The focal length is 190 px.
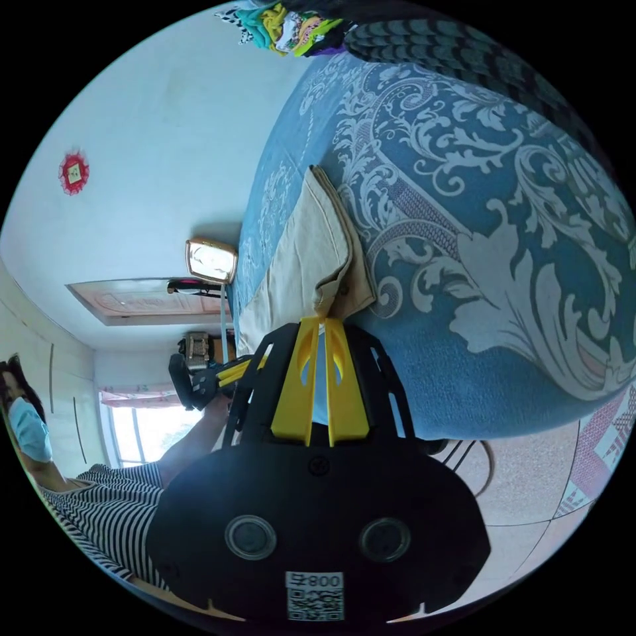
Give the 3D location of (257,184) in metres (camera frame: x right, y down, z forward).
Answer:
(-0.370, -0.794, 0.870)

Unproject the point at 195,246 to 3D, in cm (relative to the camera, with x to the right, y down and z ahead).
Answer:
(-105.3, -63.8, 128.5)

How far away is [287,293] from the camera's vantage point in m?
0.440

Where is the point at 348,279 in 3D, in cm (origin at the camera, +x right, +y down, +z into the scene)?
(3.4, -5.3, 22.7)

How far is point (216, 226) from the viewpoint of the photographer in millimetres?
1271

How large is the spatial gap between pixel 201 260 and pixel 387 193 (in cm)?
178.6

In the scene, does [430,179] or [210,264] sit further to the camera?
[210,264]

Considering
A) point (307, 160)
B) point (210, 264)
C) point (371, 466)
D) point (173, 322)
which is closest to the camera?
point (371, 466)

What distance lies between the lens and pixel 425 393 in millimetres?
151

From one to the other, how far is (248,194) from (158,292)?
1.832 m

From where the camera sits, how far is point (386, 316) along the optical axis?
19.3 cm

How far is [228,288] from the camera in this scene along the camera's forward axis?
1.796m

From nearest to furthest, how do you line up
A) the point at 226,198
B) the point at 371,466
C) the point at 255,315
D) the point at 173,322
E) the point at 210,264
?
the point at 371,466
the point at 255,315
the point at 226,198
the point at 210,264
the point at 173,322

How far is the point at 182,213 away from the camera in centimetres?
103.7

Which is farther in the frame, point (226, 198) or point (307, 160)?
point (226, 198)

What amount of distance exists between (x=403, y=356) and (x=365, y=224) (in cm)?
16.6

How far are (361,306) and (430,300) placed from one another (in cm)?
8.4

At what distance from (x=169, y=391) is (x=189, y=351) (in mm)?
1425

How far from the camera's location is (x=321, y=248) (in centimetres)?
29.9

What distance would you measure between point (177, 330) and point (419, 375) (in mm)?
3815

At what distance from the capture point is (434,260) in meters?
0.141

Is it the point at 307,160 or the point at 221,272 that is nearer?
the point at 307,160

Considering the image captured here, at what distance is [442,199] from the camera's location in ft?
0.408
